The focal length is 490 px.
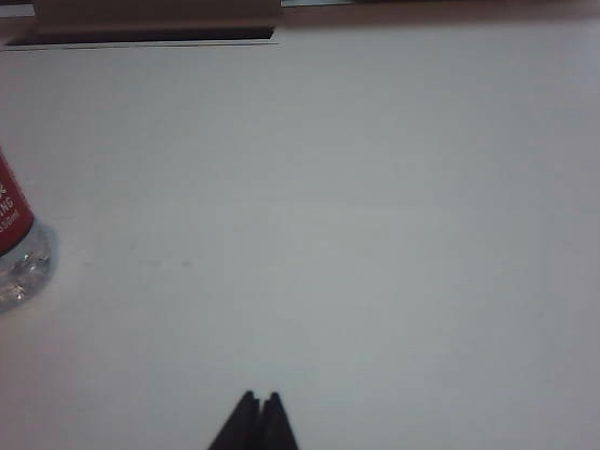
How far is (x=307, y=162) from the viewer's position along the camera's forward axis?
38.4 cm

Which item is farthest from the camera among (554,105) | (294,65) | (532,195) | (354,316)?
(294,65)

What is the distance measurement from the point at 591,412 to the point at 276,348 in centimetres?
14.2

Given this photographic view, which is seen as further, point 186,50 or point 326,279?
point 186,50

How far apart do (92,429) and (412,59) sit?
1.512 feet

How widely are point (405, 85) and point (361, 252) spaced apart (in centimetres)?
24.6

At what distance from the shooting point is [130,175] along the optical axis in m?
0.392

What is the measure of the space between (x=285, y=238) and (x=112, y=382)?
0.129 metres

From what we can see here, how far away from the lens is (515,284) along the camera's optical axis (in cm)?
26.7

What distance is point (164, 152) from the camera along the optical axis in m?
0.416

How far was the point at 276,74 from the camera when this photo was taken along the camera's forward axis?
52.9cm

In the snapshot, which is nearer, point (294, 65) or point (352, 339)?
point (352, 339)

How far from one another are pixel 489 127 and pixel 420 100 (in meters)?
0.075

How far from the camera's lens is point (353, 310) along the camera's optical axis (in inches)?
10.34

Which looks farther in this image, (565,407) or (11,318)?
(11,318)

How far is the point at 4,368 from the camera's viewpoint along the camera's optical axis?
0.831ft

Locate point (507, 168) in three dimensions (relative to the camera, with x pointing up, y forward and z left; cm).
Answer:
(4.1, 35.4, -14.9)

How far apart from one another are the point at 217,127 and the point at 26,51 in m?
0.387

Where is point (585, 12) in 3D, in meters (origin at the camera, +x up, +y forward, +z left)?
(0.261, 0.599, -0.350)

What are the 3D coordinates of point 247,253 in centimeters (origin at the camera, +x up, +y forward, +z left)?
(-1.7, 30.6, 3.2)

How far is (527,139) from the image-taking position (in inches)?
15.06

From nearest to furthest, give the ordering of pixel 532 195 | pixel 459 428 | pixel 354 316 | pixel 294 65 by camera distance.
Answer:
pixel 459 428, pixel 354 316, pixel 532 195, pixel 294 65

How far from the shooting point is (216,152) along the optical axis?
0.409 meters
